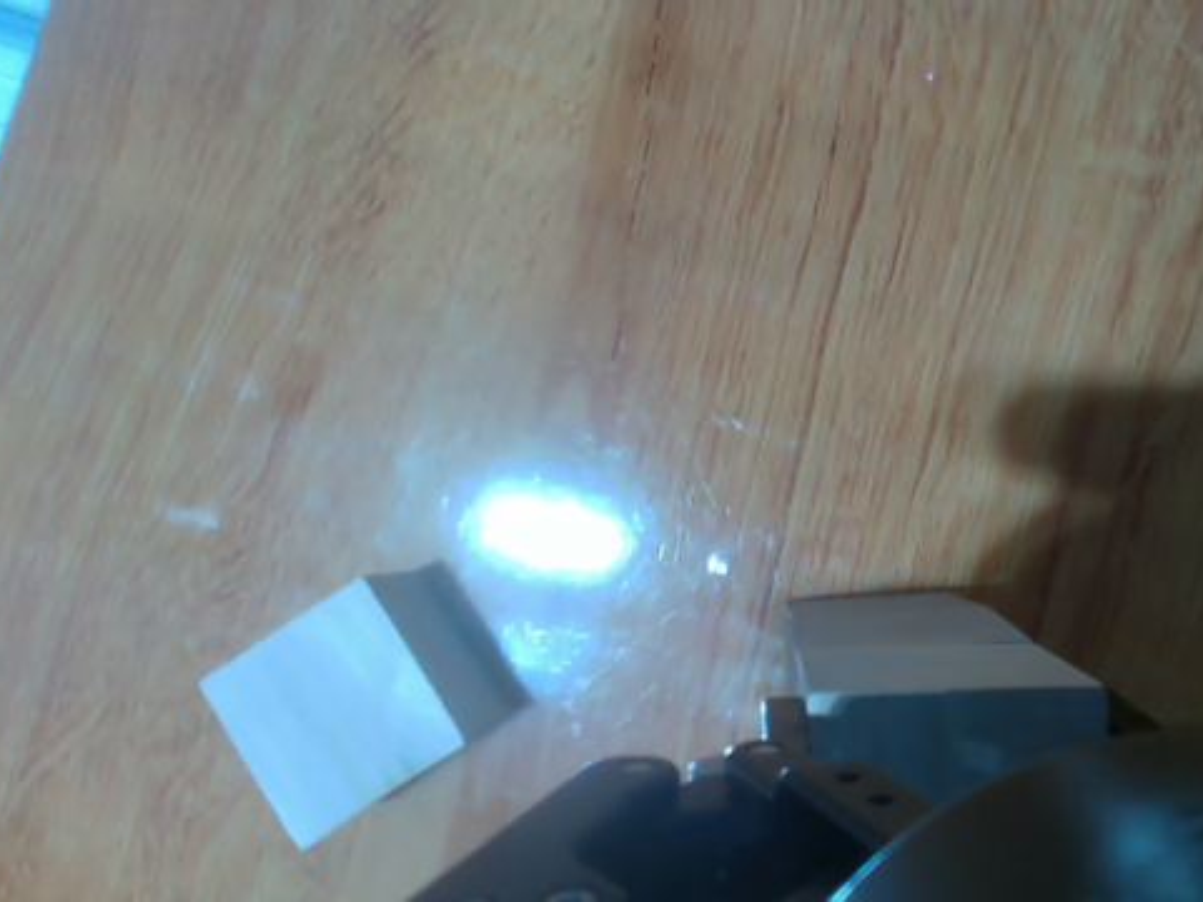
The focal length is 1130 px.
- Can u tell how long the block at pixel (367,690) is
- 7.4 cm.
- Where along the depth axis is the block at pixel (367,690), counting from the camera?
- 28.7 cm.
- is the block at pixel (367,690) thinner than 10 cm across
- Yep.
